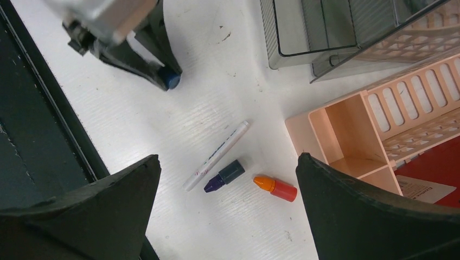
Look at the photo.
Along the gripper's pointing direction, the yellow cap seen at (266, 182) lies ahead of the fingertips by 6.4 centimeters.
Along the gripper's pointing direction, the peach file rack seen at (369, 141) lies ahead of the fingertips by 7.6 centimeters.
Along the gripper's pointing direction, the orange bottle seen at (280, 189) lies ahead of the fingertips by 5.6 centimeters.
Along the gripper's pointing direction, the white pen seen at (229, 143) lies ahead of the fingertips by 10.8 centimeters.
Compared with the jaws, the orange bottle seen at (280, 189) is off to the right.
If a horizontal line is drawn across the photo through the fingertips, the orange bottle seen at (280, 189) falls below it.
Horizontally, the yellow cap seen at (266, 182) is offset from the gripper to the right.
